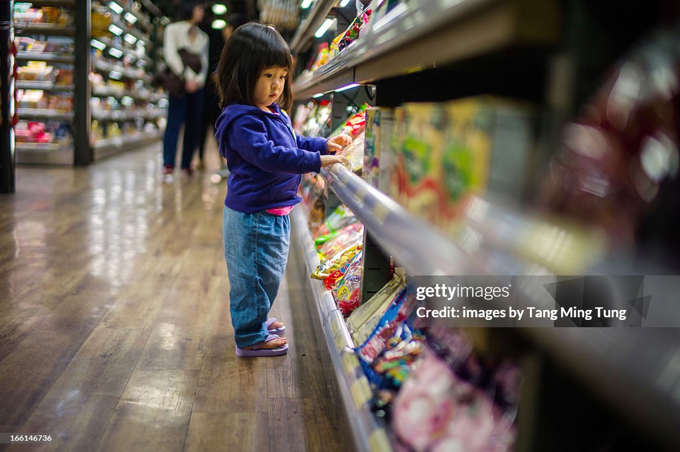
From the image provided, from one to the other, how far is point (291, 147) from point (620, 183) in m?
1.43

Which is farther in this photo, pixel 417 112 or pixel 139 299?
pixel 139 299

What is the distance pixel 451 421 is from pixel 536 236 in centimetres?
43

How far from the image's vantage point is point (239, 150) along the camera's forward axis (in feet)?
5.79

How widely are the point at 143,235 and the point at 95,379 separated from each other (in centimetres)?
190

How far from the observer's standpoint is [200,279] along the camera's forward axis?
270 cm

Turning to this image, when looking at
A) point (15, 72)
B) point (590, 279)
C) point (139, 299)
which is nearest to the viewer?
point (590, 279)

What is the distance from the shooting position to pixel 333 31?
393 centimetres

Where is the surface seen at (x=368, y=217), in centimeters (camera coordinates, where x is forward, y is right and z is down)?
(113, 5, -2)

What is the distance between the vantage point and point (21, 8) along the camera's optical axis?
687 centimetres

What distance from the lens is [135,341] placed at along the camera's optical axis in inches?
77.5

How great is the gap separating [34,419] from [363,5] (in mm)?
1666

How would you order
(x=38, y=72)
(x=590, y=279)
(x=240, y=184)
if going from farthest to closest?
(x=38, y=72), (x=240, y=184), (x=590, y=279)

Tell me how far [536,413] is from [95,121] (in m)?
7.90

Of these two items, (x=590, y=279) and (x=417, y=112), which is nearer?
(x=590, y=279)

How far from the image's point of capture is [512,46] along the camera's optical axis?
0.68 m

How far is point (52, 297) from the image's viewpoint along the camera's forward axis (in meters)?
2.33

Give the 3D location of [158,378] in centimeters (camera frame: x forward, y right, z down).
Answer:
(172, -49, 42)

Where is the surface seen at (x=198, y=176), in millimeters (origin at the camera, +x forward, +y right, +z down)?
(6273, -1403, -489)

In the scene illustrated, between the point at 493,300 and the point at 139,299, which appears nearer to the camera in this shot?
the point at 493,300

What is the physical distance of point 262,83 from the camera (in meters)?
1.79

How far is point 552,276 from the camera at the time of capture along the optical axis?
53 cm

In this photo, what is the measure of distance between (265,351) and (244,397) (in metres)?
0.29
